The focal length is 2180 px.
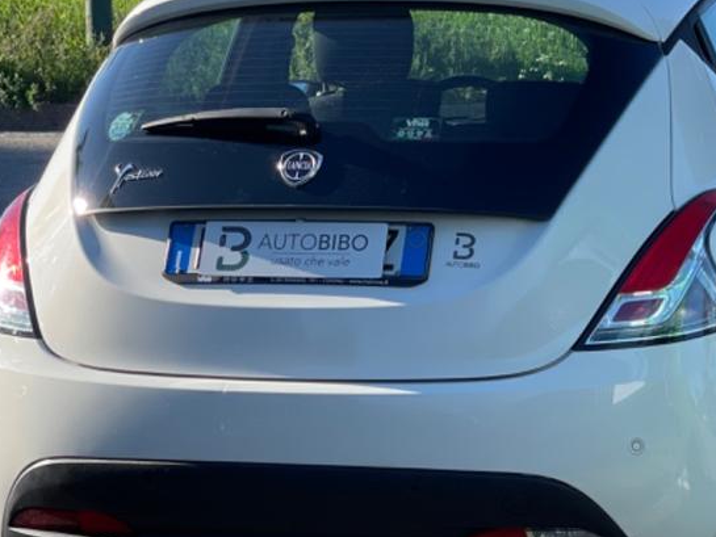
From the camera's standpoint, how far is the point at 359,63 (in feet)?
15.1

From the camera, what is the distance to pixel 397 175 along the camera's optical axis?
4.32 metres

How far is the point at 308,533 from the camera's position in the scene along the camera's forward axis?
14.0 ft

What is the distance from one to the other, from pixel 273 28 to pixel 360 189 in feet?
1.94

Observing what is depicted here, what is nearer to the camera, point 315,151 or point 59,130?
point 315,151

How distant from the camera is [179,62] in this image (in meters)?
4.73

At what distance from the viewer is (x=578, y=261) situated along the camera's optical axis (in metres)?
4.21

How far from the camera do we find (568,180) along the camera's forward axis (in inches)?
168

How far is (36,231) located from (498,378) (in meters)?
1.11

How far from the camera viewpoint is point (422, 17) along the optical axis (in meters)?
4.70

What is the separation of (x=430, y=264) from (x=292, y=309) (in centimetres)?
28

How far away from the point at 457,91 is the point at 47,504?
3.90 feet

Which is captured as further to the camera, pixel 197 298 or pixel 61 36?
pixel 61 36

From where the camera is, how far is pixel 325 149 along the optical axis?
14.5 ft

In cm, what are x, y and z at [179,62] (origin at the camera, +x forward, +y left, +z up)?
(473, 39, 45)

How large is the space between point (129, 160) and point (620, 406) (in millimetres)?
1163

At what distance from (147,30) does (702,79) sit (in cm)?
123

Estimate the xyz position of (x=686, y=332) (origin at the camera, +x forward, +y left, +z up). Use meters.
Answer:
(4.24, -0.64, -0.13)

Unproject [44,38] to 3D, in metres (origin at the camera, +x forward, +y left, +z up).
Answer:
(17.68, 2.54, 1.86)

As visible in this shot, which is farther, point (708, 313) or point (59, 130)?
point (59, 130)

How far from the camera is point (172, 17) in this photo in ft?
15.9
